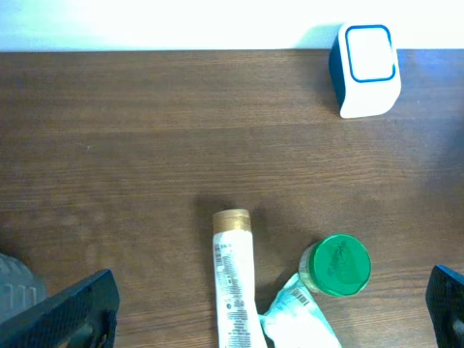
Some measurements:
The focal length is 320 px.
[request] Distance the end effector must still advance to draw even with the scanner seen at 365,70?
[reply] 40.8 centimeters.
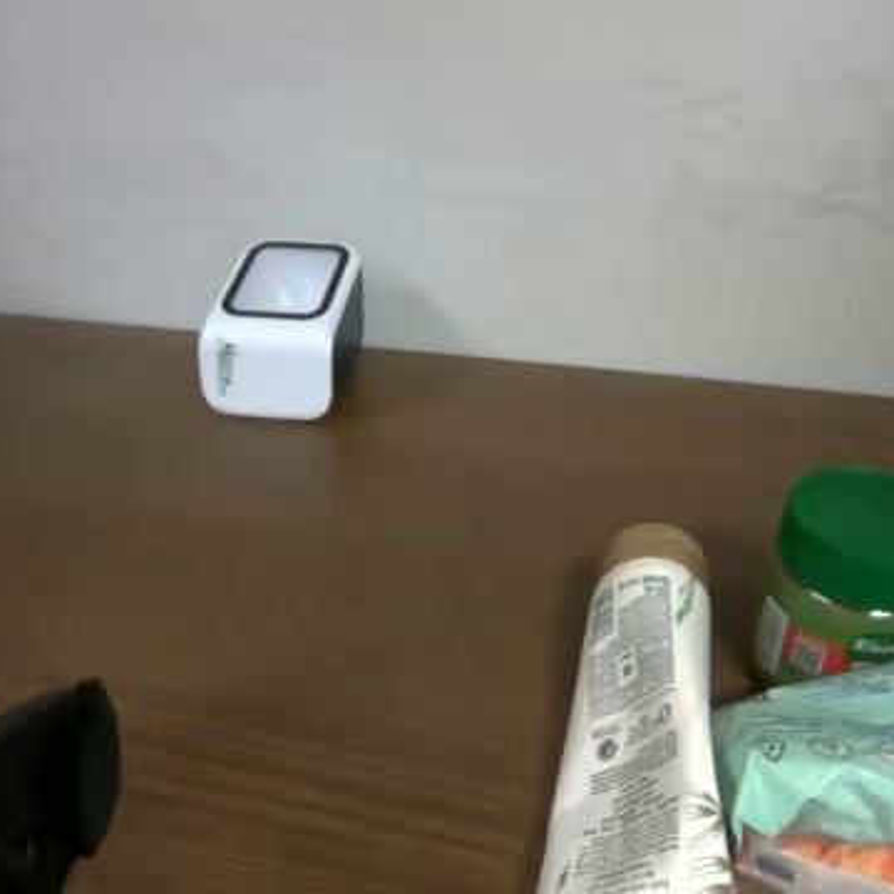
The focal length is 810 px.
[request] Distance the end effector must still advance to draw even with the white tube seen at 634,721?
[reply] 13.6 centimeters.
